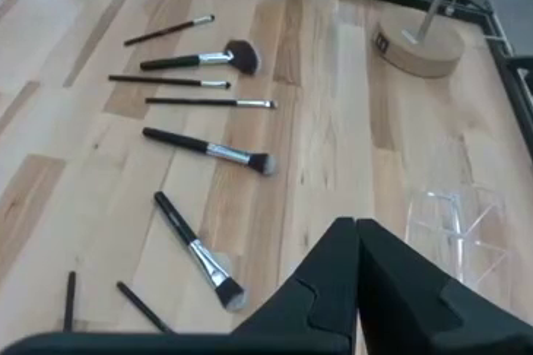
[request] What two moves in the plane perpendicular to the gripper's axis would put the TCP in line with the makeup brush at (x=228, y=289) in mm? Count right and up as positive.
[reply] (-79, -194)
[request] gripper pushed 400 mm where it points... still short of the makeup brush at (x=228, y=289)?
[reply] No.
